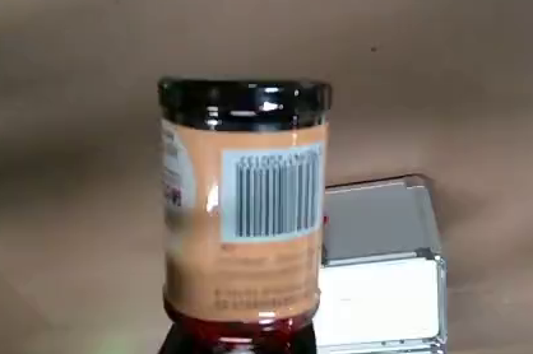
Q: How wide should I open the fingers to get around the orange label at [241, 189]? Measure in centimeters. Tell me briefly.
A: Around 3.8 centimetres across.
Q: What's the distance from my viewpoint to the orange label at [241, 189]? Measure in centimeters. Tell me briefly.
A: 10.9 centimetres from the camera.
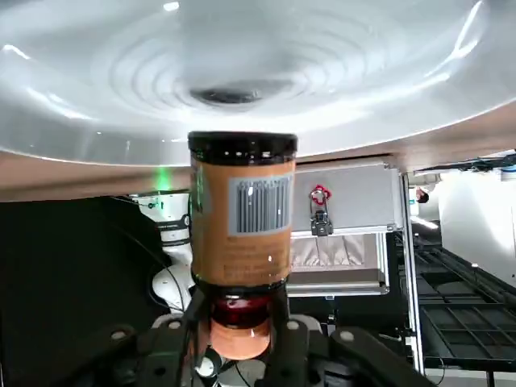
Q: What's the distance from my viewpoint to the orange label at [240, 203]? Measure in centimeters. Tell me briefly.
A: 10.9 centimetres from the camera.
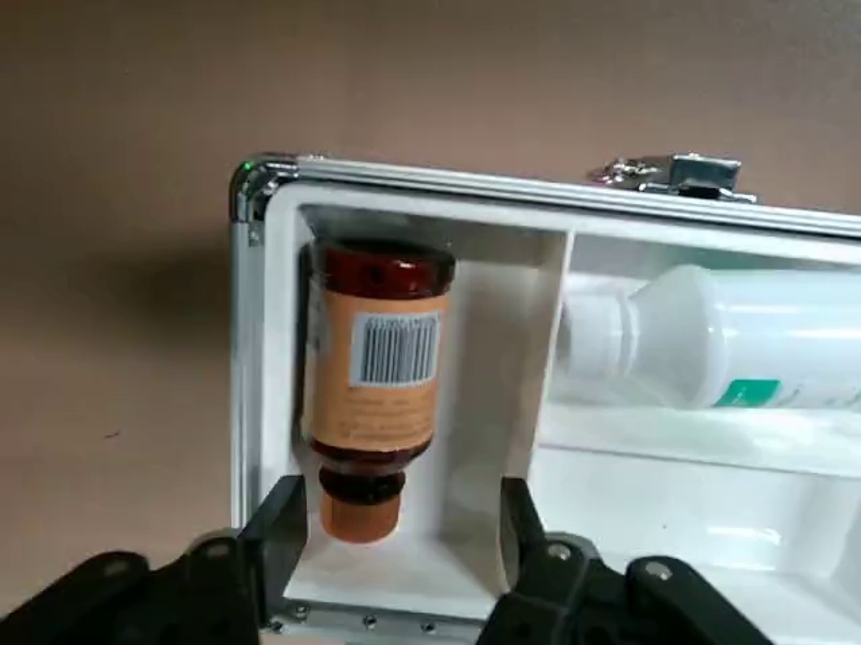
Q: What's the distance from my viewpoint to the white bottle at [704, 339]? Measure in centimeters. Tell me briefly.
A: 14.6 centimetres from the camera.
